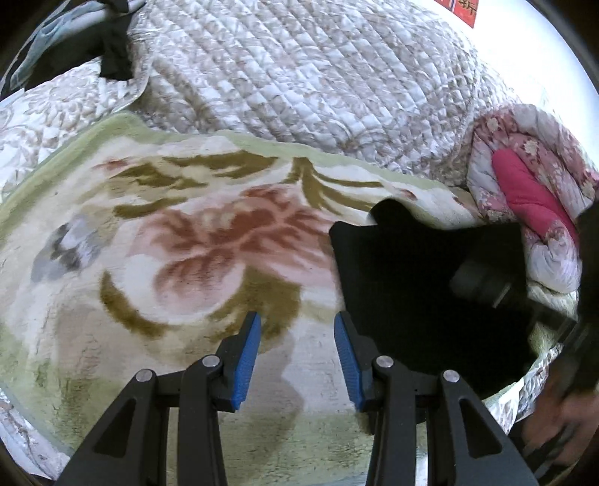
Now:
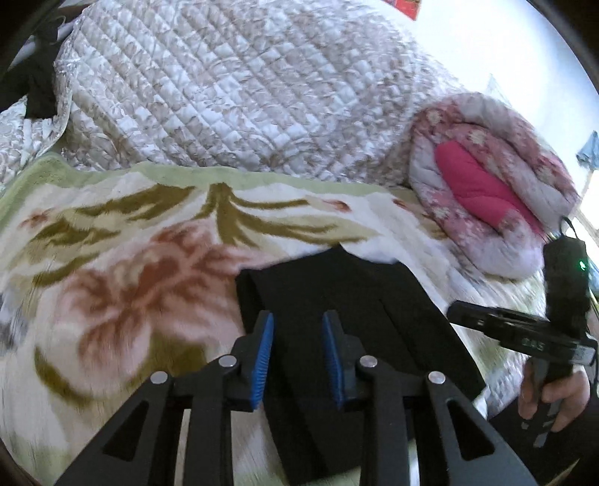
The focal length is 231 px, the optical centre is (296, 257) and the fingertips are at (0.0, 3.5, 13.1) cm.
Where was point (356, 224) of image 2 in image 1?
[423, 211]
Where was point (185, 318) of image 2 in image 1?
[282, 260]
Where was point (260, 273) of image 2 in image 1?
[357, 229]
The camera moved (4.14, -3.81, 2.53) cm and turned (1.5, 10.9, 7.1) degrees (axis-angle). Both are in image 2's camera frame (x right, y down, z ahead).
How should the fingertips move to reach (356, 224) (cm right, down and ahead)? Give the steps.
Same point in image 1: (423, 211)
Lens distortion: too large to triangulate
Depth by eye: about 34.6 cm
Right of the camera: about 9.4 cm
Down from the camera: about -5.1 cm
From the fingertips = (right, down, depth) - fingertips = (9.4, -5.1, 34.6) - (0.0, 3.5, 13.1) = (9.4, -8.6, 21.5) cm
Between the fingers? no
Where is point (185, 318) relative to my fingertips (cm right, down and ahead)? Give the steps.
Same point in image 1: (282, 260)
Lens distortion: too large to triangulate
Depth by eye: about 16.8 cm
Right of the camera: about -9.0 cm
Down from the camera: about 5.0 cm
From the fingertips = (right, down, depth) - fingertips = (-9.0, 5.0, 16.8) - (0.0, 3.5, 13.1) = (-9.0, 1.5, 3.7) cm
Between the fingers? no
